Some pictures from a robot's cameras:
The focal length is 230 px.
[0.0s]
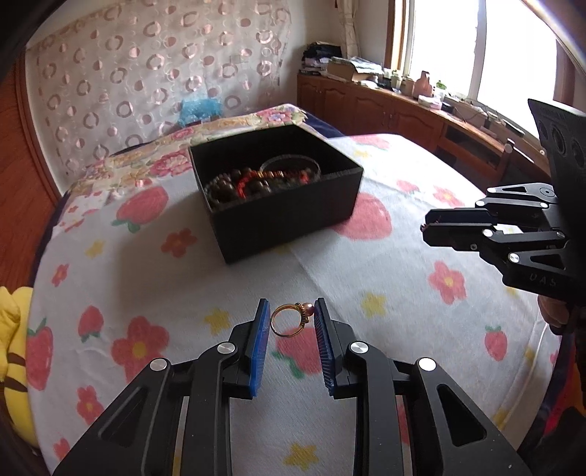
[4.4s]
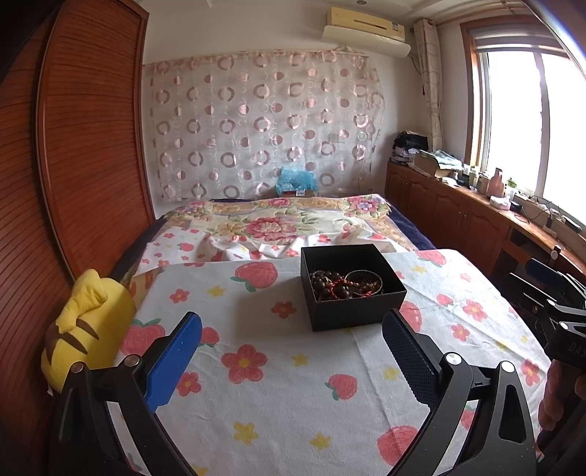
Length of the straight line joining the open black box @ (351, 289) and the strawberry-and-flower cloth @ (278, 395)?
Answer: As the crow flies, the open black box @ (351, 289) to the strawberry-and-flower cloth @ (278, 395) is 17.6cm.
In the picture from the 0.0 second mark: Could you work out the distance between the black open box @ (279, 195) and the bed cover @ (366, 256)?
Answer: distance from the black open box @ (279, 195) to the bed cover @ (366, 256) is roughly 9.0cm
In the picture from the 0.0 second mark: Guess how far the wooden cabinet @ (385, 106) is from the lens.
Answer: In camera coordinates, the wooden cabinet @ (385, 106) has a depth of 116.7cm.
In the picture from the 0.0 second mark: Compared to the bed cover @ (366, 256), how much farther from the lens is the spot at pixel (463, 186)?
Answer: Behind the bed cover @ (366, 256), at a greater camera distance, sits the spot at pixel (463, 186), by 9.8cm.
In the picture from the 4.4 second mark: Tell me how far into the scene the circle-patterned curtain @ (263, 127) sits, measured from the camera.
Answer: From the lens, the circle-patterned curtain @ (263, 127) is about 181.0cm away.
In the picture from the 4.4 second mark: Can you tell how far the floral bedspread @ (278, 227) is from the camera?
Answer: The floral bedspread @ (278, 227) sits 118.3cm from the camera.
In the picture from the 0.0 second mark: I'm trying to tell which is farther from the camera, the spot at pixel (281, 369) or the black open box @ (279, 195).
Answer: As for the spot at pixel (281, 369) and the black open box @ (279, 195), the farther away is the black open box @ (279, 195).
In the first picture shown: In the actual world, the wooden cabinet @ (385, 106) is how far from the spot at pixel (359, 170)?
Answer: The vector from the wooden cabinet @ (385, 106) to the spot at pixel (359, 170) has a length of 142.9cm.
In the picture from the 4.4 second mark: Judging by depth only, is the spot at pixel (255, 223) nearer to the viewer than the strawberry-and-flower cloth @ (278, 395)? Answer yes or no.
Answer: no
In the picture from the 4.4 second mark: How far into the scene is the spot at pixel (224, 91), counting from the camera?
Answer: The distance from the camera to the spot at pixel (224, 91) is 157.4cm.
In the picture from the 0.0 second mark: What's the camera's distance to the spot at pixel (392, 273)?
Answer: The range from the camera to the spot at pixel (392, 273) is 17.2cm.
